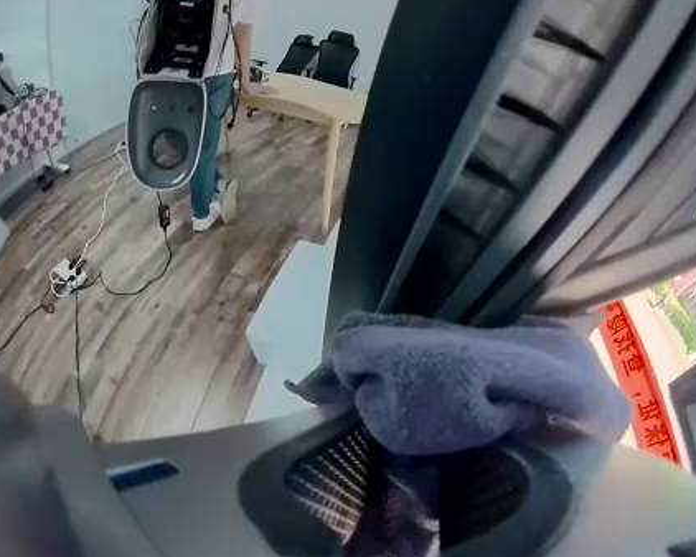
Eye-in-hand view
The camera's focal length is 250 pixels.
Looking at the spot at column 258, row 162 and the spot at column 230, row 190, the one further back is the spot at column 258, row 162.
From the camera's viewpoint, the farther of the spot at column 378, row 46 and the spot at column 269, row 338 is the spot at column 378, row 46.
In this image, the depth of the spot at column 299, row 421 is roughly 0.3 ft.
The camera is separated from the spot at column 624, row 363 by 6.2 ft.
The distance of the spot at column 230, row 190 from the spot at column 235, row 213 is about 0.6 ft.
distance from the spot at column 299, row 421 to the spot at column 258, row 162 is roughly 8.3 ft
